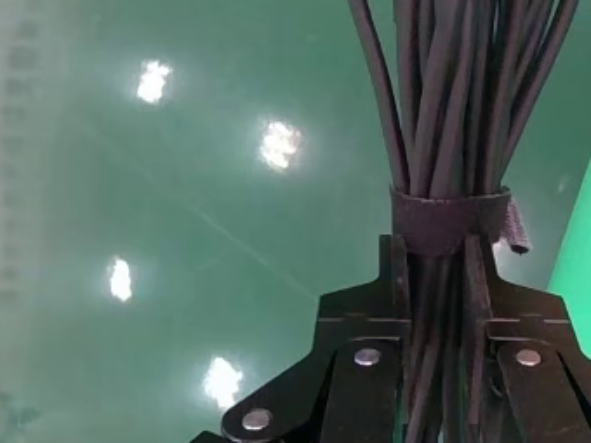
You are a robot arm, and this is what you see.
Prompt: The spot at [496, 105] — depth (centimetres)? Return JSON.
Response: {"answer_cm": 15}

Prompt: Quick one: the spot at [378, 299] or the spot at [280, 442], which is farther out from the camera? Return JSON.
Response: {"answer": "spot at [378, 299]"}

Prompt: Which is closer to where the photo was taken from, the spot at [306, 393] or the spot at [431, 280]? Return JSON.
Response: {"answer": "spot at [306, 393]"}

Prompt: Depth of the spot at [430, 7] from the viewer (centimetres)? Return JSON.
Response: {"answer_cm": 14}

